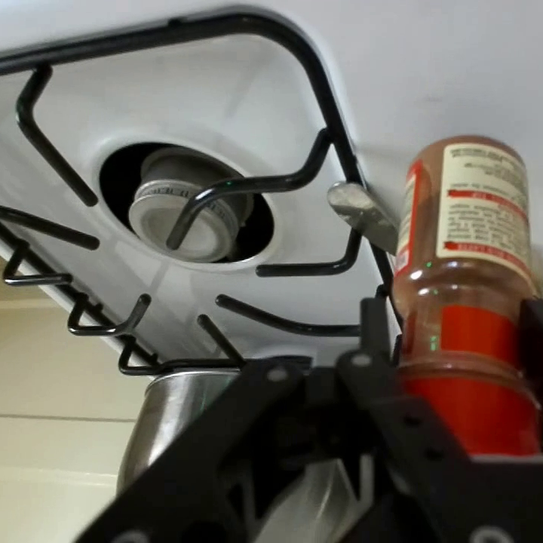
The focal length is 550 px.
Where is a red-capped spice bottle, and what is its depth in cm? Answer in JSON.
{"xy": [464, 283], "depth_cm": 15.8}
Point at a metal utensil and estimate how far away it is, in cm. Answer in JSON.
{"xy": [354, 204], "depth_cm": 25.5}
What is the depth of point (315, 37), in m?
0.194
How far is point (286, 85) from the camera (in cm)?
22.7
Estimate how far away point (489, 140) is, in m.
0.188
